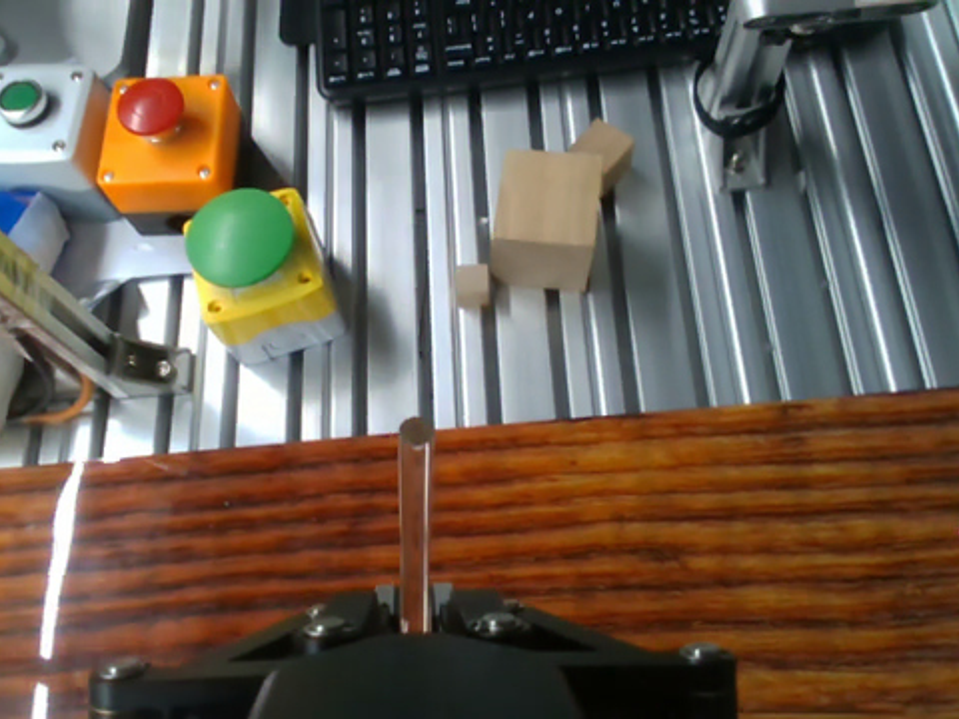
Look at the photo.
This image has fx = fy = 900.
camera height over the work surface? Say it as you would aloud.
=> Nineteen inches.
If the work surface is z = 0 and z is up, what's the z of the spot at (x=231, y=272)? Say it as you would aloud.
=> Three inches.
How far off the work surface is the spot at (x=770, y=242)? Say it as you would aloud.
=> Zero inches.
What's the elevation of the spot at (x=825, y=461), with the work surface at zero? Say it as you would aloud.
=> Zero inches.
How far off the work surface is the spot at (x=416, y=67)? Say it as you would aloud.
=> One inch.
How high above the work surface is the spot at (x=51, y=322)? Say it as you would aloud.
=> Four inches.
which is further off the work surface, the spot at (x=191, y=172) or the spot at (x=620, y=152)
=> The spot at (x=191, y=172).
